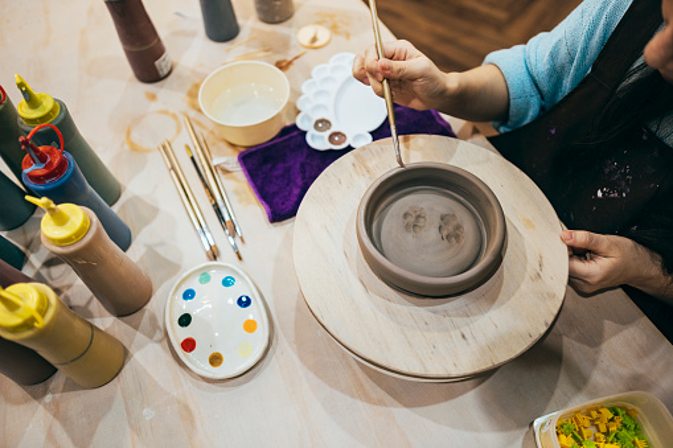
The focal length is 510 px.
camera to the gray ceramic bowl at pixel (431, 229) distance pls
~53.0 centimeters
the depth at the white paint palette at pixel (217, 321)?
~57.2 centimeters
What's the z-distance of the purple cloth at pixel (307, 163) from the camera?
~69.6 centimeters
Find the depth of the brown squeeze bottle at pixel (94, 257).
~48.9 centimeters
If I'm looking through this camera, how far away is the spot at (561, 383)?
~54.6 centimeters
